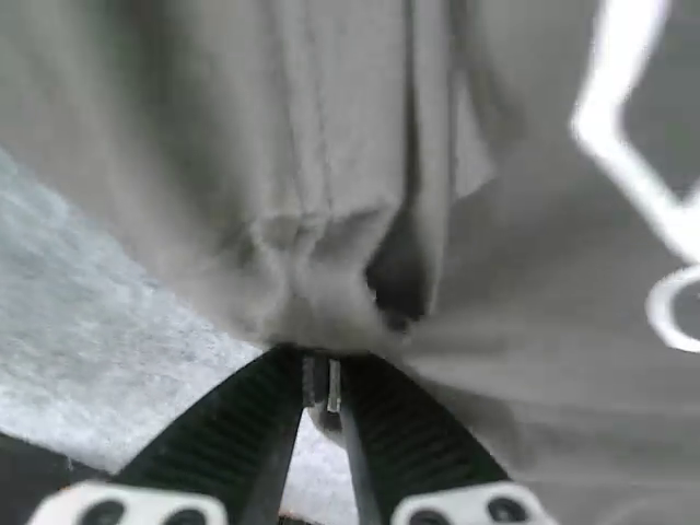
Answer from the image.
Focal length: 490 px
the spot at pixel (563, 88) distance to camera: 2.9 in
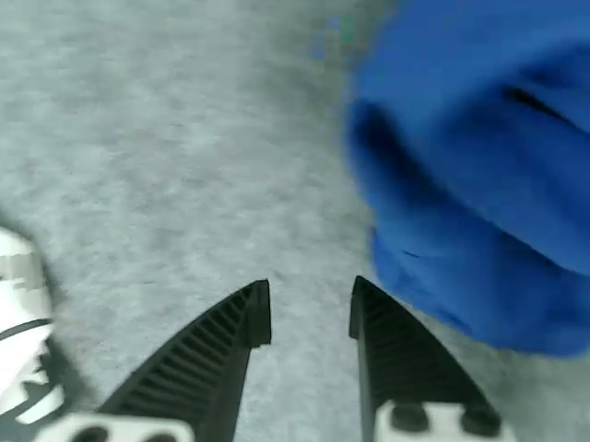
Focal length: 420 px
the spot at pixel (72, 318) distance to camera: 8.9 in
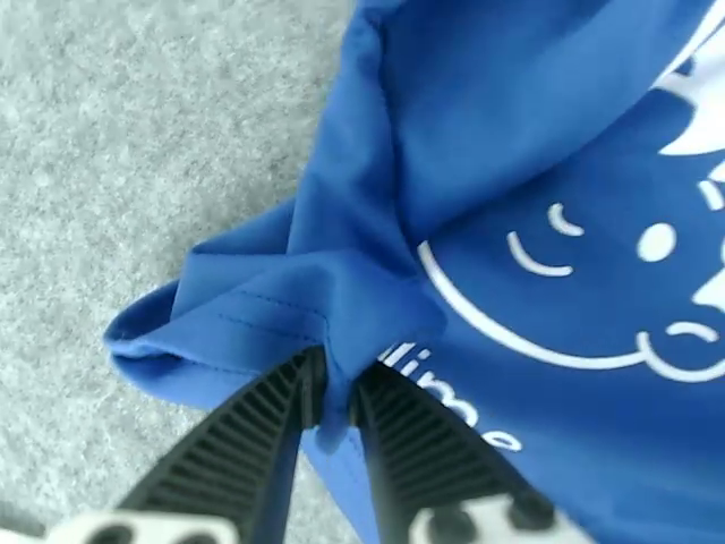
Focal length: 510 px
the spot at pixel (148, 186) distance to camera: 7.1 in
